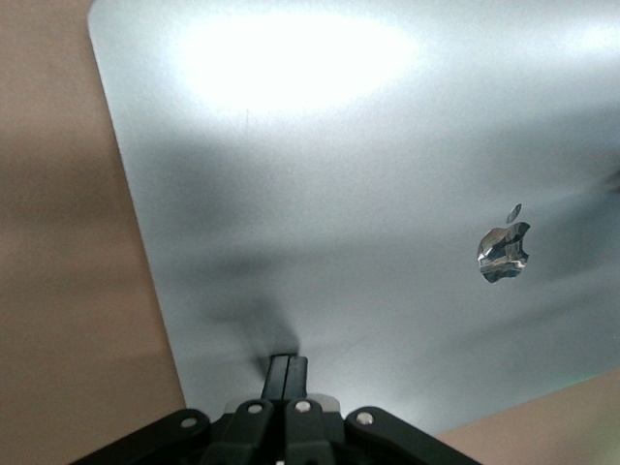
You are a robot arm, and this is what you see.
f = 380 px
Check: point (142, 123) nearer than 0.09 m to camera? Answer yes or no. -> no
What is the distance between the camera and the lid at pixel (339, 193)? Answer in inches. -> 5.9 in
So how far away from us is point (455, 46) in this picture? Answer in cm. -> 14.5 cm
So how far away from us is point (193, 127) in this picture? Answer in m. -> 0.126 m
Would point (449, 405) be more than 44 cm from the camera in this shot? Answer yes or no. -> no
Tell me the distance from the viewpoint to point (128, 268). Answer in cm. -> 13.7 cm
